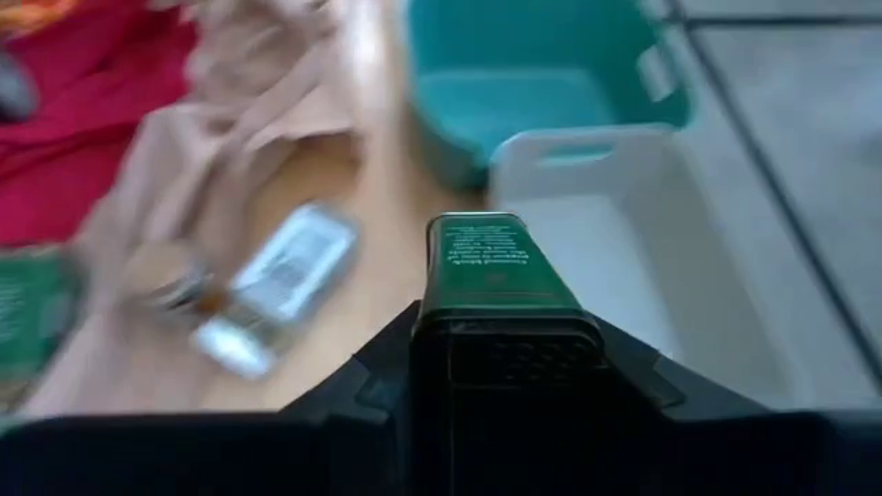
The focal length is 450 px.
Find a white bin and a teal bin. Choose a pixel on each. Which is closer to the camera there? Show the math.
White bin: at (613, 211), depth ≈ 36.9 cm
Teal bin: at (528, 64), depth ≈ 40.7 cm
Depths: 36.9 < 40.7
Answer: white bin
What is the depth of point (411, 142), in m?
0.367
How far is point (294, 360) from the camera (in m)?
0.283
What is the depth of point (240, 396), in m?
0.269
